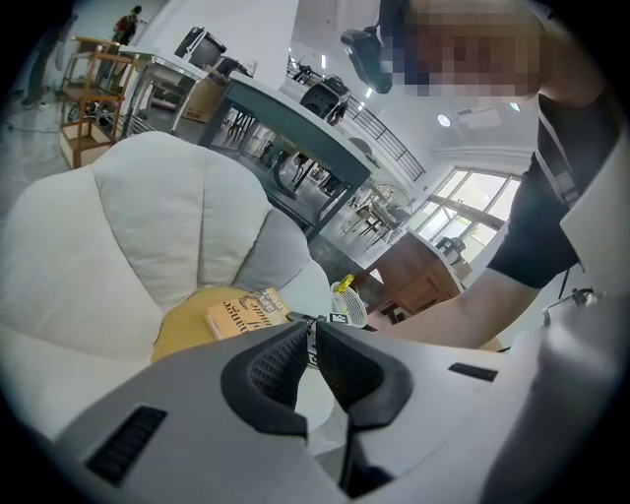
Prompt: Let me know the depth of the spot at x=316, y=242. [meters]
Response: 1.135 m

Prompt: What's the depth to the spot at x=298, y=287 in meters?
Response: 0.543 m

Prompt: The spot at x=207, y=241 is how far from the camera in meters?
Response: 0.326 m

